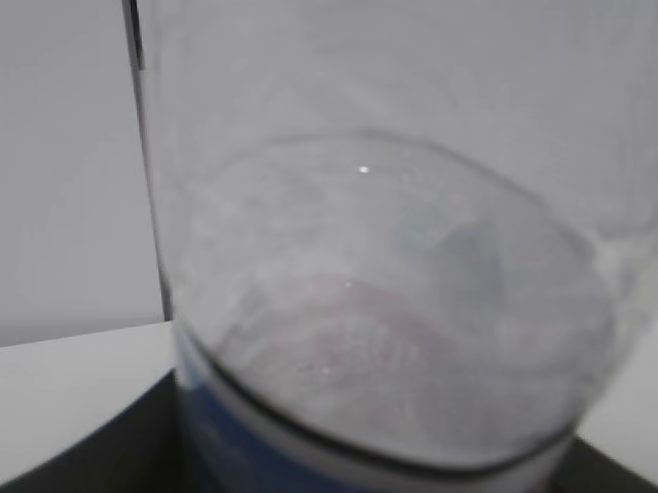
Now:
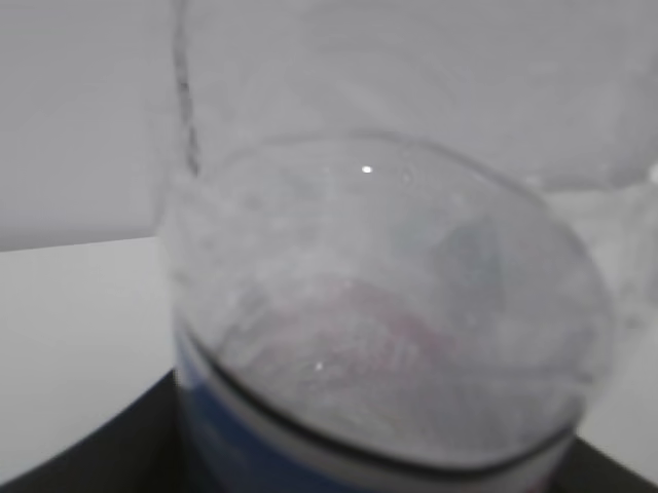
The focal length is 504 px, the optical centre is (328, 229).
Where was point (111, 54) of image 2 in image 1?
[91, 161]
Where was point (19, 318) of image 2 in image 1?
out of view
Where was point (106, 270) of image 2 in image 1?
[83, 365]
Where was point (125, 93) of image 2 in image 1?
[104, 195]
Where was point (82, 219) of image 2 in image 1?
[60, 311]
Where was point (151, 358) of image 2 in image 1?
hidden
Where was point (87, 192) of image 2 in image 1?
[66, 286]
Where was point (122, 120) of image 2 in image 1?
[101, 219]
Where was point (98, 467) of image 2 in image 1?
on the gripper
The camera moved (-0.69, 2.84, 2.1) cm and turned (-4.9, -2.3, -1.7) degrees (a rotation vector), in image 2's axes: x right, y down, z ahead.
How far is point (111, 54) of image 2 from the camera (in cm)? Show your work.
Match in image 1: (91, 161)
Lens distortion: small
Corrected for the turn = (91, 161) rotated by (4.9, 2.3, 1.7) degrees = (114, 111)
Disparity in y = 111 − 54 = 57 px
Pixels from centre = 111 − 229 = -118 px
Depth = (focal length × move down − pixels from centre × move ahead) ÷ disparity = (504 × 2.84 − (-118) × 2.1) ÷ 57 = (1431.36 − (-247.8)) ÷ 57 = 1679.16 ÷ 57 = 29.5 cm
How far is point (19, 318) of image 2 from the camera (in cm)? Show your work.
Match in image 1: out of view, so can't triangulate
Estimated depth ≈ 27.2 cm
